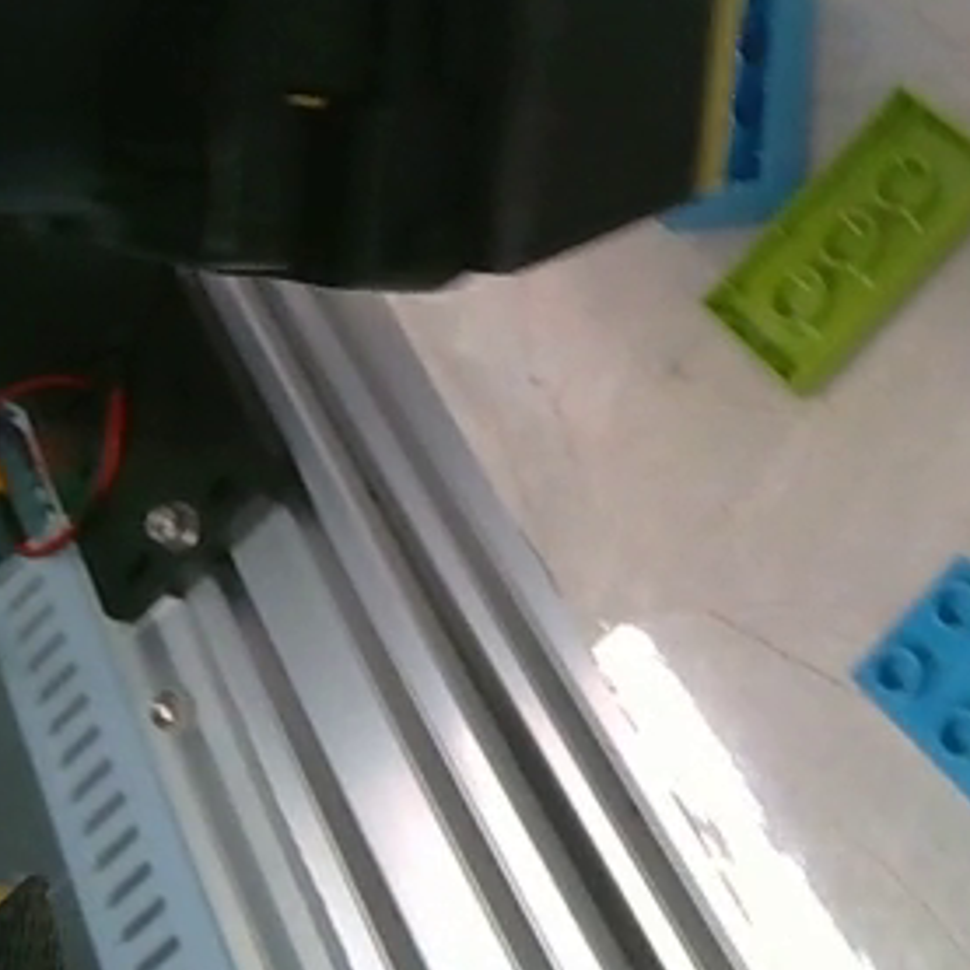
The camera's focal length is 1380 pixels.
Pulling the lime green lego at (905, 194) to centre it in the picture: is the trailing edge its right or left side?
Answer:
right
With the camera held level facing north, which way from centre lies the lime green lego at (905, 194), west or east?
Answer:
east
